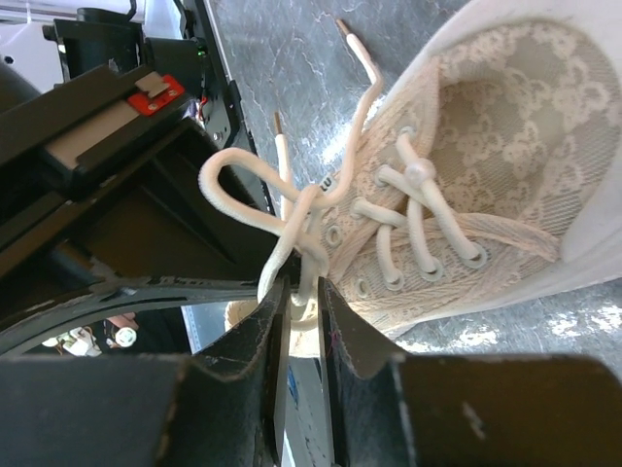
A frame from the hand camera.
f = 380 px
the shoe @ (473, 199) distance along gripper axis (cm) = 1.3
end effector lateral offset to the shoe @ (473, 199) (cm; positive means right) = 5.9
